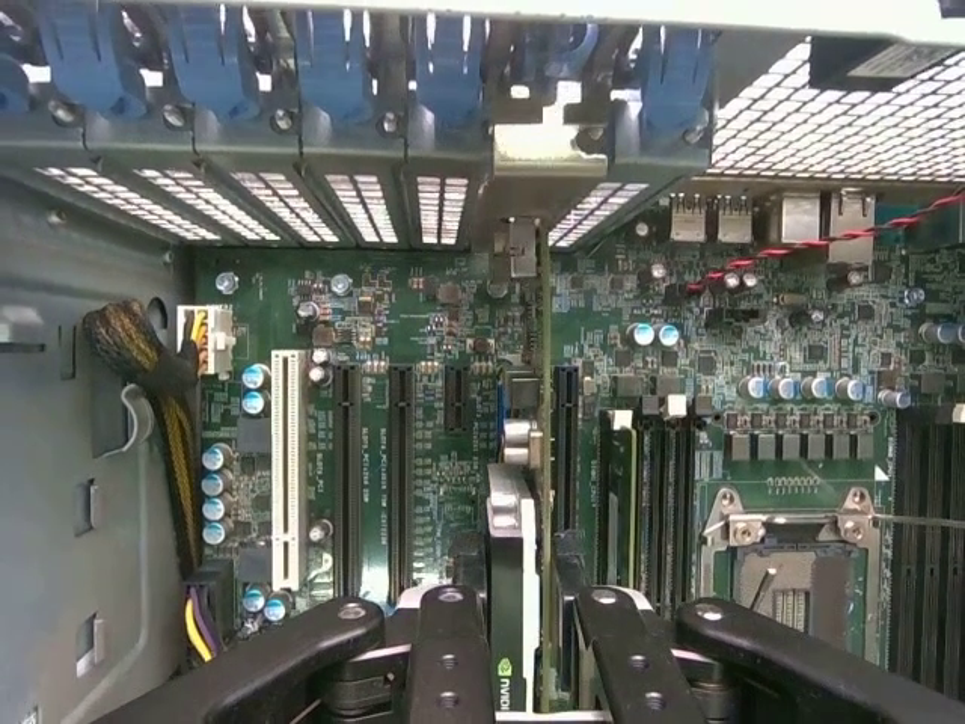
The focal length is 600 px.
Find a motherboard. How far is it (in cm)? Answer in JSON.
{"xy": [726, 406], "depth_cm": 23.5}
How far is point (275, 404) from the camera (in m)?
0.21
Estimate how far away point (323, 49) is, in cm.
9.9
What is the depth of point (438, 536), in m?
0.23
